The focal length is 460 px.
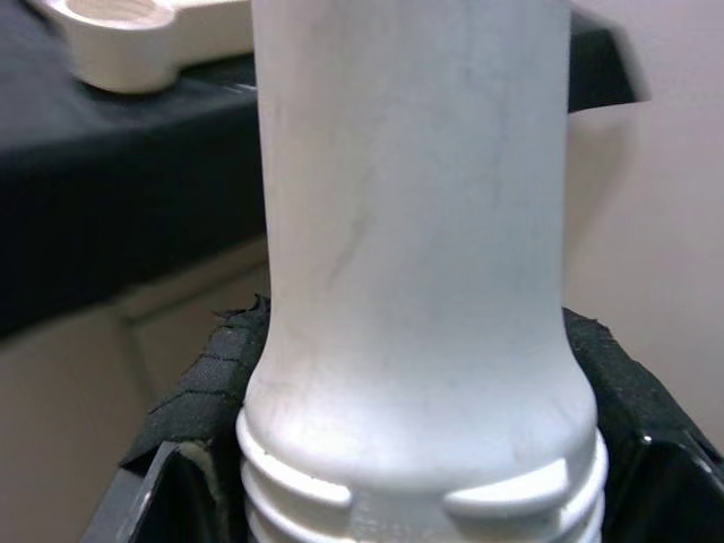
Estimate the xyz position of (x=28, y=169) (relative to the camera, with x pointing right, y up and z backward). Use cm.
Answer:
(-16.4, 5.1, -21.9)

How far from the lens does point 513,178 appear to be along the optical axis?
0.057 meters

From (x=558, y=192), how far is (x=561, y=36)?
2.0cm

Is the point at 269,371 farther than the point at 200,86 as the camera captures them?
No

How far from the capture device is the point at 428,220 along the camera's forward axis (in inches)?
2.18

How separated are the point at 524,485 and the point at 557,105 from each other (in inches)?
1.93

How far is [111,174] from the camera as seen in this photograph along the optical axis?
0.248m

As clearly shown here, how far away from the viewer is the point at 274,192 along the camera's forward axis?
61 millimetres

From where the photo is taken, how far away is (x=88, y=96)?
25.3 centimetres

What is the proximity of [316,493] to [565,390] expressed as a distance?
35 millimetres

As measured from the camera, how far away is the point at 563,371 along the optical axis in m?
0.061

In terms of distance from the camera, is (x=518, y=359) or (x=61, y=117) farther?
(x=61, y=117)

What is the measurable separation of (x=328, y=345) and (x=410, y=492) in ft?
0.065

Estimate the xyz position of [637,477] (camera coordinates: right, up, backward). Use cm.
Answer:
(3.7, -2.8, -6.1)

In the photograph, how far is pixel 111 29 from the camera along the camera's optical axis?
23.0cm

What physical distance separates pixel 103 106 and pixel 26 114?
0.119 feet

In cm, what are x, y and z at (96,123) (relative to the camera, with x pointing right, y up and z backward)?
(-14.5, 8.0, -24.1)

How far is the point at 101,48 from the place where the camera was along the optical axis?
23.4cm

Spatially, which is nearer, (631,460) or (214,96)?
(631,460)

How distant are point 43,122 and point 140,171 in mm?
50

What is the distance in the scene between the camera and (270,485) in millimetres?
57
